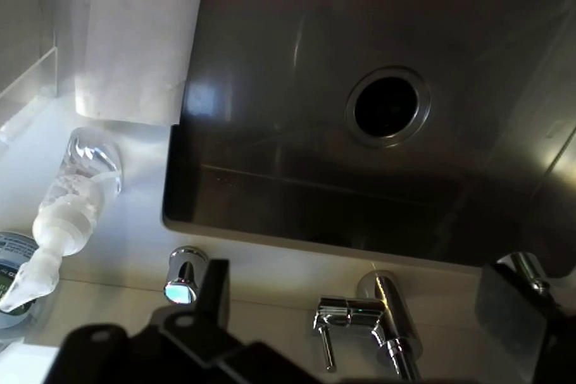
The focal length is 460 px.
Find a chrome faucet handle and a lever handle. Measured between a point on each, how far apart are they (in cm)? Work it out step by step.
Chrome faucet handle: at (187, 258), depth ≈ 54.1 cm
Lever handle: at (322, 328), depth ≈ 52.4 cm
Difference in the image plane ≈ 17.3 cm
Depth difference = 54.1 - 52.4 = 1.7 cm
Total distance = √(difference in the image plane² + depth difference²) = √(17.3² + 1.7²) = 17.4 cm
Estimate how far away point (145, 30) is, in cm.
38.2
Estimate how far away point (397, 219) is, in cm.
71.5
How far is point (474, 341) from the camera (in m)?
0.662
